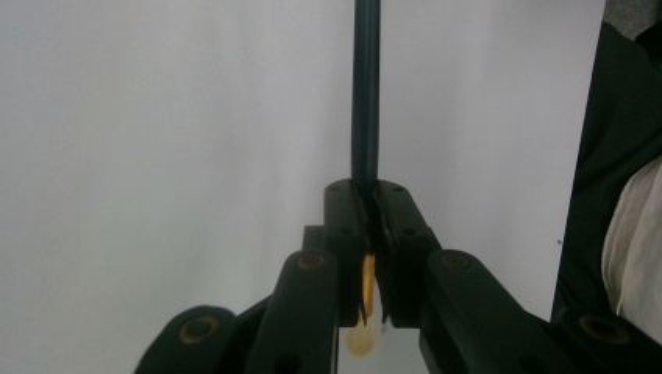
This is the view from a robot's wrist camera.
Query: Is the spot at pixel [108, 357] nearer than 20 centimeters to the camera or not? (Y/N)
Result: Y
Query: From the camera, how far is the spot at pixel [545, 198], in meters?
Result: 0.180 meters
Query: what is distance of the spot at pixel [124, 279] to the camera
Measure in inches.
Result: 5.8 inches
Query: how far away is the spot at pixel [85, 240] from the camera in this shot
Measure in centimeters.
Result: 14.5 centimeters
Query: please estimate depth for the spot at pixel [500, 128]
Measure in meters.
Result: 0.178 meters
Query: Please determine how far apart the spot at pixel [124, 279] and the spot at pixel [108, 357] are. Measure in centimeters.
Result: 3.3 centimeters
